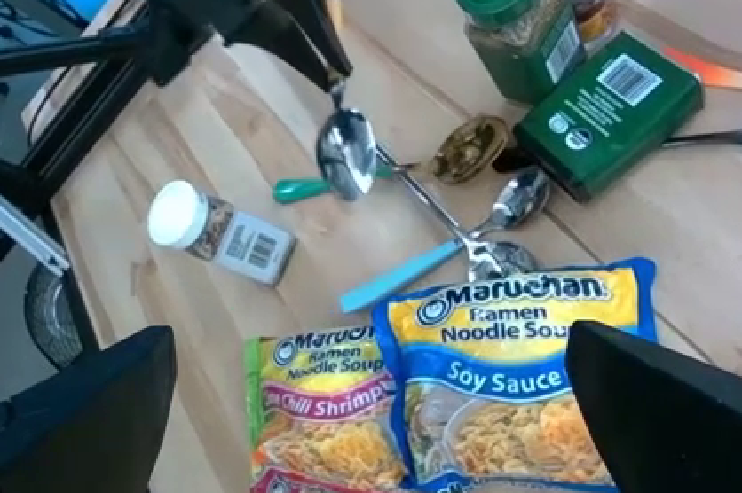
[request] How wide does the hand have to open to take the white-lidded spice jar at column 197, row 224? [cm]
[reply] 4.0 centimeters
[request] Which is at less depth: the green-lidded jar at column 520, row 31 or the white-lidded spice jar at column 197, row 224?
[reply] the green-lidded jar
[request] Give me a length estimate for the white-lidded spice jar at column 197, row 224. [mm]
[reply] 106 millimeters
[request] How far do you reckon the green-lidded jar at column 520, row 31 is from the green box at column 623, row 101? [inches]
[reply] 2.8 inches
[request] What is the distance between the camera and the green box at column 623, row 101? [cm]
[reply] 31.0 centimeters
